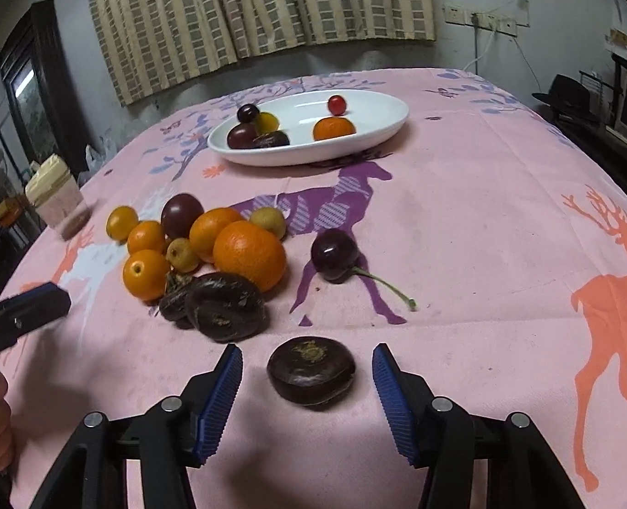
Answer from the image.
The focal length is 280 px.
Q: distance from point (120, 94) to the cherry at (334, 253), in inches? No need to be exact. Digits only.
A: 59
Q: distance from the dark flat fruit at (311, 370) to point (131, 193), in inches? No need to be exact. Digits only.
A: 15
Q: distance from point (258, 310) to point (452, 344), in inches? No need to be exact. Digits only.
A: 4
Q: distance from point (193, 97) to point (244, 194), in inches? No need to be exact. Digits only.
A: 47
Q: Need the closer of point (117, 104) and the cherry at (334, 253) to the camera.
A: cherry at (334, 253)
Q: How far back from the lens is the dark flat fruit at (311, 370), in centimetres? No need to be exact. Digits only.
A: 11
